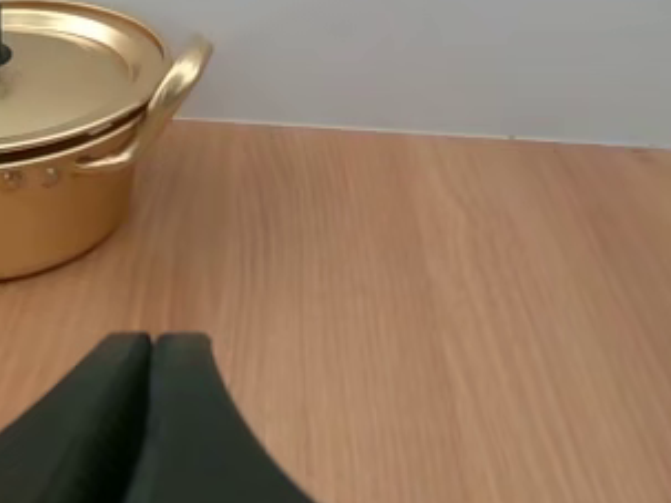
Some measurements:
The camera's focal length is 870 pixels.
Compute the depth of point column 164, row 249 in camera coordinates. Answer in cm. Roughly is fine.

39

Estimate, in the real 3D scene, the distance from point column 470, row 209 to point column 262, row 85. Answer in cm. Roughly is fine.

14

is point column 377, row 408 closer than 10 cm to the camera
Return a boolean.

false

How much distance separates the camera from point column 663, row 178 in cm? Roughly is fine.

49

closer to camera: point column 470, row 209 or point column 200, row 320?

point column 200, row 320

camera to point column 284, row 120 distance pls
Answer in cm. Roughly is fine.

50

